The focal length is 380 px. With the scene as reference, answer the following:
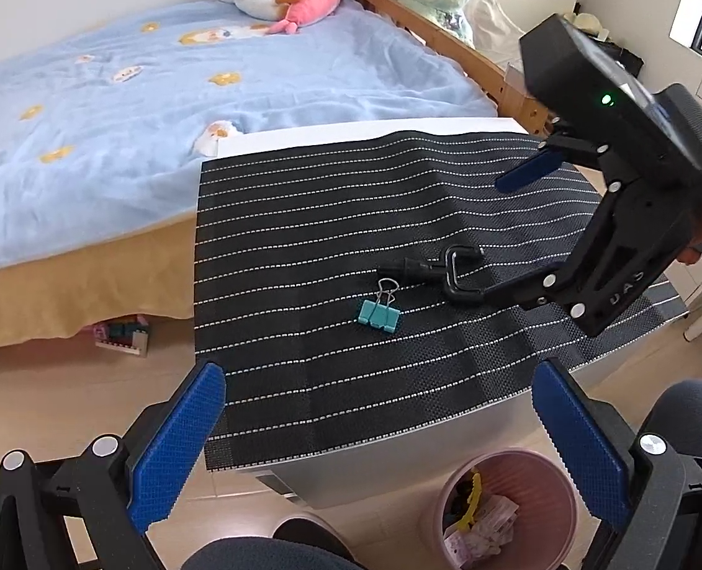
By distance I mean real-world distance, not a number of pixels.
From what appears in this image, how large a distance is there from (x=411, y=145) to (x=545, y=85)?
282mm

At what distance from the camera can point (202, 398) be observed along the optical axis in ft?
0.32

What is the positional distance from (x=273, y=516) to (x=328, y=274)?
52.0 centimetres

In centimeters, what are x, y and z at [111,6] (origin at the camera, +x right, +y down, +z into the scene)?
(-95.7, -103.5, 95.2)

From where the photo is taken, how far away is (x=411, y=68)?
637 mm

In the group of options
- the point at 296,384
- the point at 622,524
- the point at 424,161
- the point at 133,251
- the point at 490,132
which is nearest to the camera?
the point at 622,524

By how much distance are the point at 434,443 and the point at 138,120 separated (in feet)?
2.15

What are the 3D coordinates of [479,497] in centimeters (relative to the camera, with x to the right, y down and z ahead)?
(21.5, 37.6, 56.5)

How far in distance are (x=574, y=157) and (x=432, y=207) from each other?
0.14 m

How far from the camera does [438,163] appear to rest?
370mm

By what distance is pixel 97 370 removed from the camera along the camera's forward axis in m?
0.70

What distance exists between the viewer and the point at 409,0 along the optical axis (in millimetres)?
957

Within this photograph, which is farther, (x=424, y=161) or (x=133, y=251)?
(x=133, y=251)

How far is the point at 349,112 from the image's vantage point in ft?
1.65

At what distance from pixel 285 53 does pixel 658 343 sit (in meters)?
1.24

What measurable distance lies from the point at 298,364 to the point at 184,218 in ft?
1.08

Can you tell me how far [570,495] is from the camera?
0.41 meters

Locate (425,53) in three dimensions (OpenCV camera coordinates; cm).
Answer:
(14.3, -46.4, 65.4)

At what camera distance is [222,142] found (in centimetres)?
39.1

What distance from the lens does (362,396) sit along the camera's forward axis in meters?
0.23

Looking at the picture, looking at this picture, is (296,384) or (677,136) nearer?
(677,136)

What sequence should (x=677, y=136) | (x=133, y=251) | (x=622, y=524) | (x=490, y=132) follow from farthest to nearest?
(x=133, y=251) → (x=490, y=132) → (x=677, y=136) → (x=622, y=524)

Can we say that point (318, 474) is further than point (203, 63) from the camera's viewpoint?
No
